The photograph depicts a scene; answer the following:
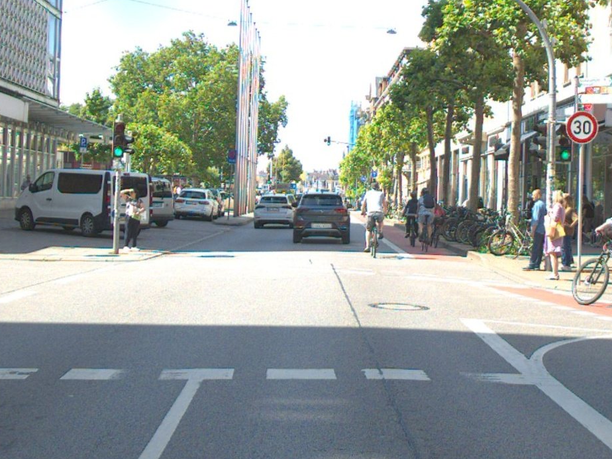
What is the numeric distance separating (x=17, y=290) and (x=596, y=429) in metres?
11.1

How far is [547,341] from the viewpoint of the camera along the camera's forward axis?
1177 cm

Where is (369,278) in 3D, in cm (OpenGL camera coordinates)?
(114, -83, -1904)

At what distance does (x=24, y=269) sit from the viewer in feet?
68.3

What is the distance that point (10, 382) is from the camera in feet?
28.8

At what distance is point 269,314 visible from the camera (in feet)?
44.2

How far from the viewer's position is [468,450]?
6658 mm

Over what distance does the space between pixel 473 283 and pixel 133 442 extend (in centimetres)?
1330

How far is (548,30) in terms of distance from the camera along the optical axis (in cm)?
2556

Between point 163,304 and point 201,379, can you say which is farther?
point 163,304

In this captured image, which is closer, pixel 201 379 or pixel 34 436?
pixel 34 436

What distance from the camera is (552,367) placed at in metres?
10.0

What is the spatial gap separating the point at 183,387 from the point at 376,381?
158 centimetres

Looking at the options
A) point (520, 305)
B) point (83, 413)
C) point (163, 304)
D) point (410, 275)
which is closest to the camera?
point (83, 413)

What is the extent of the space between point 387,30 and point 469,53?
16208mm

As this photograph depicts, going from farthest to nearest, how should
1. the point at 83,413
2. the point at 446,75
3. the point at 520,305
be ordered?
1. the point at 446,75
2. the point at 520,305
3. the point at 83,413

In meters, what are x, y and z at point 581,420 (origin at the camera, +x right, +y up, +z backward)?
(1.94, -1.28, -7.55)

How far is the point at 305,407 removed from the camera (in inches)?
311

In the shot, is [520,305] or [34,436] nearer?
[34,436]

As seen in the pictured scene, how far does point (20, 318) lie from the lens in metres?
12.7

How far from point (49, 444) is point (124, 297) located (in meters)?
8.61

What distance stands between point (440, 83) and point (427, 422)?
34569 millimetres

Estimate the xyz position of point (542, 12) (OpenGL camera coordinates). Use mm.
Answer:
(5734, 5025, -25670)
